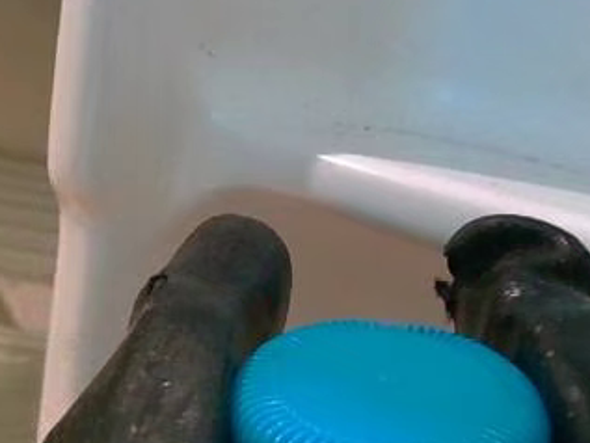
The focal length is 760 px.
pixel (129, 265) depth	12 centimetres.
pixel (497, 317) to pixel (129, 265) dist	6 centimetres.
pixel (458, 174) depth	10 centimetres.
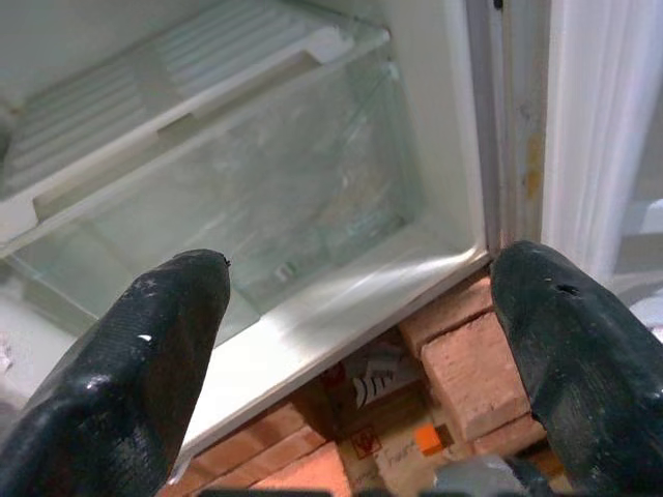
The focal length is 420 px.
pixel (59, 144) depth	34 centimetres.
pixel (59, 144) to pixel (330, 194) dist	24 centimetres.
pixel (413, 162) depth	45 centimetres.
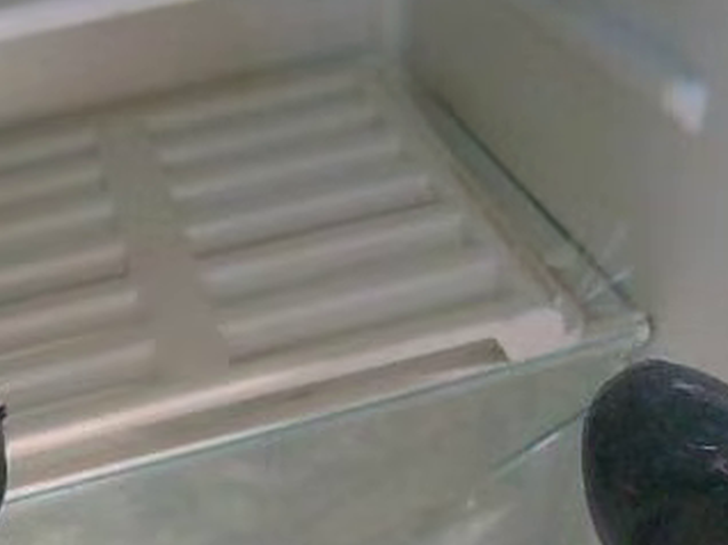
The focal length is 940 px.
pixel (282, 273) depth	39 centimetres.
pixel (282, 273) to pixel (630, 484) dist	31 centimetres.
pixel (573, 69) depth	41 centimetres.
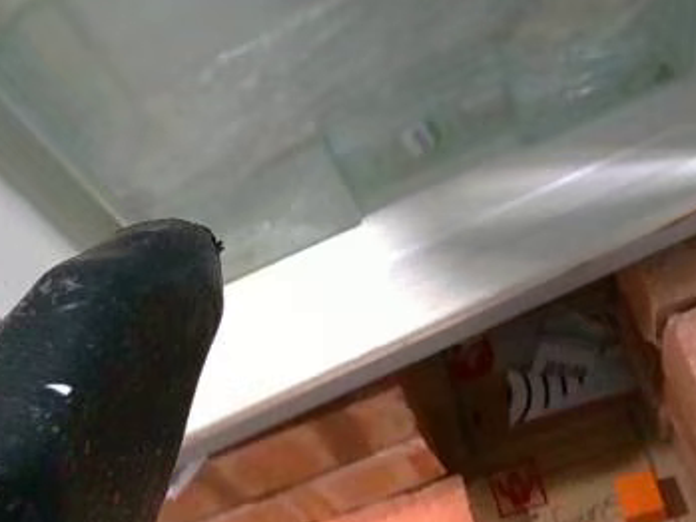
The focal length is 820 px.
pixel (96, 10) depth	34 centimetres.
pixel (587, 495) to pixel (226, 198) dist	33 centimetres.
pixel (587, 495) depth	56 centimetres.
